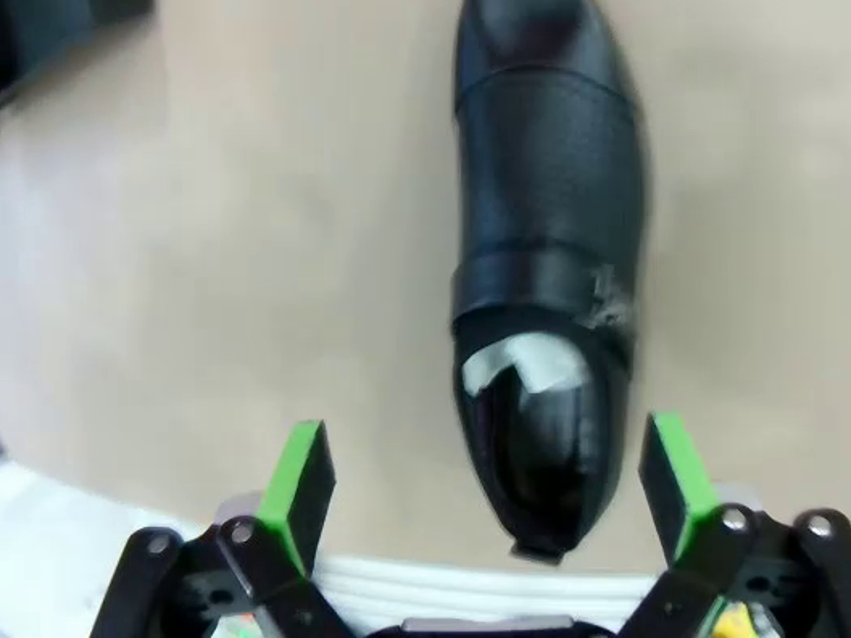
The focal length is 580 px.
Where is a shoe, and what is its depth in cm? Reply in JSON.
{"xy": [545, 99], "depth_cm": 23.5}
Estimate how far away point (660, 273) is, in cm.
28.8
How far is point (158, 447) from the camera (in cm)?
43.8
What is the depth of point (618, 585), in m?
0.498
